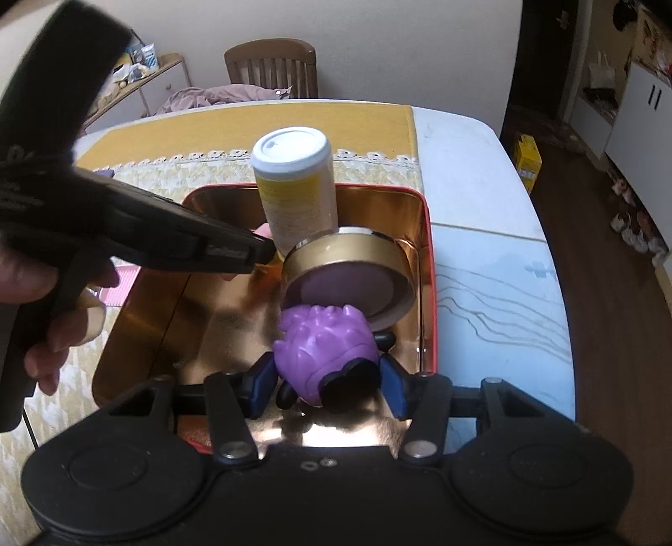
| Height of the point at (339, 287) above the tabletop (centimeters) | 7.5 |
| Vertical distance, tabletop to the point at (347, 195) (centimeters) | 5.5 |
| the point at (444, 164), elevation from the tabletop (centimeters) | 0.0 |
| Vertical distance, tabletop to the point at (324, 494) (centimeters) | 13.9 |
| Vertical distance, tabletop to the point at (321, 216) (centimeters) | 7.7 |
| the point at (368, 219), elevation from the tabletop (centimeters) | 3.4 |
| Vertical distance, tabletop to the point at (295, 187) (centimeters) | 10.1 |
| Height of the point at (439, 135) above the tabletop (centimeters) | 0.0 |
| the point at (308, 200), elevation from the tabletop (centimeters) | 9.1 |
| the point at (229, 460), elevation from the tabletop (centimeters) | 13.6 |
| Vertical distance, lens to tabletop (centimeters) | 19.7 |
